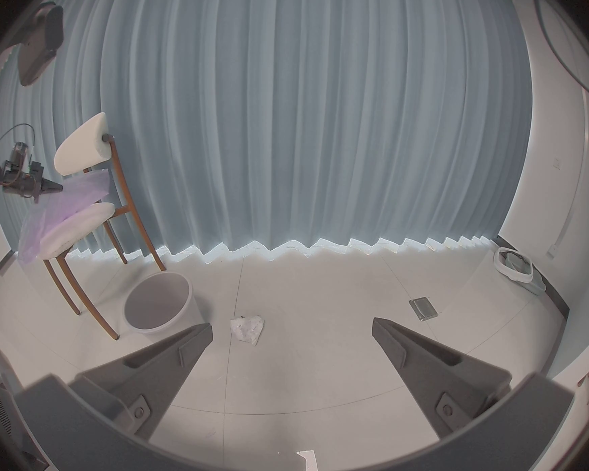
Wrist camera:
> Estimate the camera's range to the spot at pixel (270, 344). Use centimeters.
51.2 centimeters.
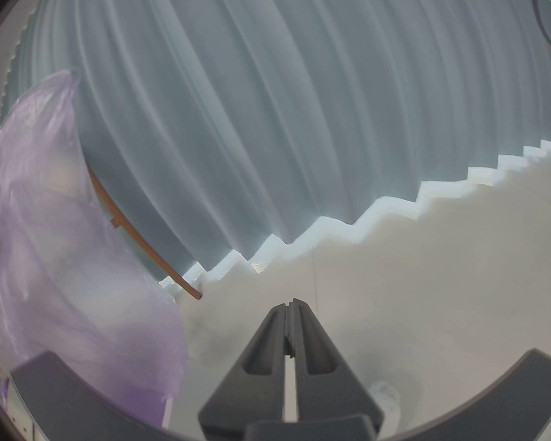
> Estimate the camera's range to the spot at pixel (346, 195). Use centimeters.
46.0 centimeters.
